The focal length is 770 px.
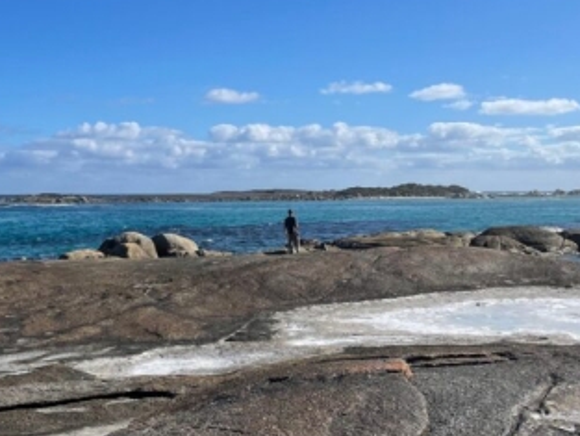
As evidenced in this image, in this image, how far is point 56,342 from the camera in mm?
13538

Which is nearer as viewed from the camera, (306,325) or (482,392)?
(482,392)

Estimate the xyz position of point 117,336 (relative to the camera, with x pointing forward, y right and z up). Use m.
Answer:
(13.83, -3.15, -2.17)

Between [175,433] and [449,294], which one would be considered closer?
[175,433]

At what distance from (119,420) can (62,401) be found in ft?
3.58

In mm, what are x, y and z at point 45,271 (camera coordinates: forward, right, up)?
(20950, -6764, -1501)

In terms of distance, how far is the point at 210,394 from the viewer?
31.1 feet

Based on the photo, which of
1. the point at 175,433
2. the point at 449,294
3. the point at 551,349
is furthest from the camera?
the point at 449,294

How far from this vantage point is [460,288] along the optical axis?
59.9ft

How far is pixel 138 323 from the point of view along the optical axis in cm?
1459

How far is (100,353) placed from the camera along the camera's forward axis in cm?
1266

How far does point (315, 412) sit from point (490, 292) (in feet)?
36.3

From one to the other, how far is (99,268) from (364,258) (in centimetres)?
780

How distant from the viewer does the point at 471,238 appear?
44.1 metres

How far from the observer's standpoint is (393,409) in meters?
8.10

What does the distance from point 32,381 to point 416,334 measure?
266 inches

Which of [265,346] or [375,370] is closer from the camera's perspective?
[375,370]

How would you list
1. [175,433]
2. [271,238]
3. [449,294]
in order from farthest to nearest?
1. [271,238]
2. [449,294]
3. [175,433]

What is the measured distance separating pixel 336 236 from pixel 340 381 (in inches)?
2181

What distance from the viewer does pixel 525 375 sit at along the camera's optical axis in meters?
9.94

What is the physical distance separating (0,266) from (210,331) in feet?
39.5

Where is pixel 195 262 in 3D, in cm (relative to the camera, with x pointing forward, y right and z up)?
(2293, -285, -136)

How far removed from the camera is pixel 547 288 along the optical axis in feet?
60.0
